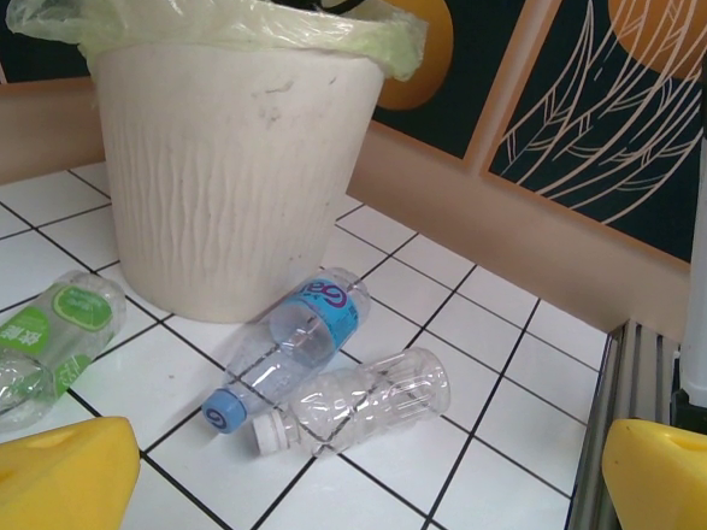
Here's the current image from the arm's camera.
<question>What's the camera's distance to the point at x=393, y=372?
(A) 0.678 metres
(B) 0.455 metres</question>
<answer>(B)</answer>
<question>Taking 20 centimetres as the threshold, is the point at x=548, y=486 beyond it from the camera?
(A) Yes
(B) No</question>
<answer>(A)</answer>
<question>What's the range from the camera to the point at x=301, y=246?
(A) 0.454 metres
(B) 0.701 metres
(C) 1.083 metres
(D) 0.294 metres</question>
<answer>(A)</answer>
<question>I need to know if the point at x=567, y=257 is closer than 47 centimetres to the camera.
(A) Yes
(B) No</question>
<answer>(B)</answer>
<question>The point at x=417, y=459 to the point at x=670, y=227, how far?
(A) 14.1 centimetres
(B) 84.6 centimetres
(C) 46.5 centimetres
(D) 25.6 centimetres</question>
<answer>(C)</answer>
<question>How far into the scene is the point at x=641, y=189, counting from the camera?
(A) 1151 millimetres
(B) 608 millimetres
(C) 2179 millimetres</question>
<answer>(B)</answer>
